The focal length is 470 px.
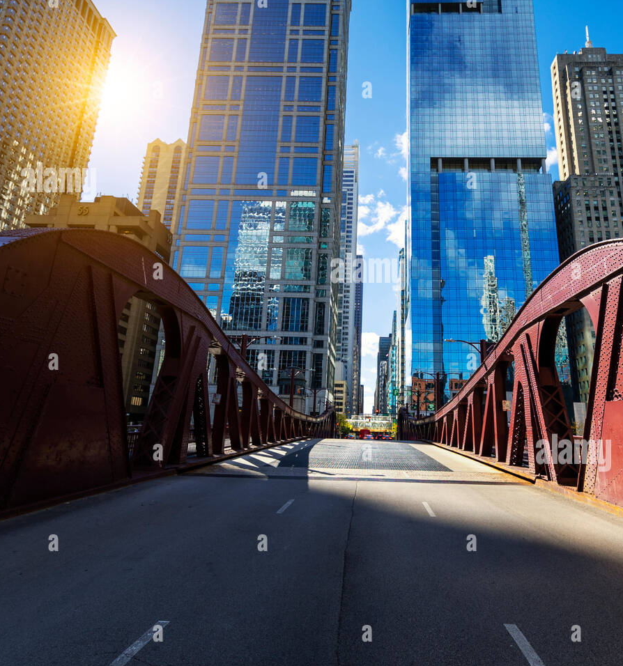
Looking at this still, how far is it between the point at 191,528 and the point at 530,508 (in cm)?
676

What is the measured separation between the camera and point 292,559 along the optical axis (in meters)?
6.42

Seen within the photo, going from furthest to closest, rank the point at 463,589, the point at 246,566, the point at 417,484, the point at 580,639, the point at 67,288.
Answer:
the point at 417,484, the point at 67,288, the point at 246,566, the point at 463,589, the point at 580,639

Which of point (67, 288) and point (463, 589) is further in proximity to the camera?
point (67, 288)

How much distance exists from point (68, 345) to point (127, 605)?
6393 mm

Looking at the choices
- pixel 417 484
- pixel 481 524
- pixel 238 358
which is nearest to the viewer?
pixel 481 524

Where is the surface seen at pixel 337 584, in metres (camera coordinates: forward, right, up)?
(5.44, 0.33, -2.82)

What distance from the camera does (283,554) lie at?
6692mm

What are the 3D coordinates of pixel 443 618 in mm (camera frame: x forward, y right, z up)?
(4404, 1259, -2659)

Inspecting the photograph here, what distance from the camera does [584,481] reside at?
10105 millimetres

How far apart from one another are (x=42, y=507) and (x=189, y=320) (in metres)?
6.92

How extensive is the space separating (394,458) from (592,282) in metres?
15.5

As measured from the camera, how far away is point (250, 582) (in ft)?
18.3

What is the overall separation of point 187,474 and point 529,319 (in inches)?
445

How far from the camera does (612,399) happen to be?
28.7ft

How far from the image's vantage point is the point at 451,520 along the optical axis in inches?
341

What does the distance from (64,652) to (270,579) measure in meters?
2.20

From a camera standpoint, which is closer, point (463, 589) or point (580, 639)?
point (580, 639)

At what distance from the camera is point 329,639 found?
4.08 m

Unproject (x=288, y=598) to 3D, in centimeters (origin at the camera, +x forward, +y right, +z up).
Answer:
(505, -20, -272)

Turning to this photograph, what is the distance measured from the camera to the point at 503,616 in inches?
173

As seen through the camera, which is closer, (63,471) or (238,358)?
(63,471)

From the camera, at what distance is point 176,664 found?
3.74 m
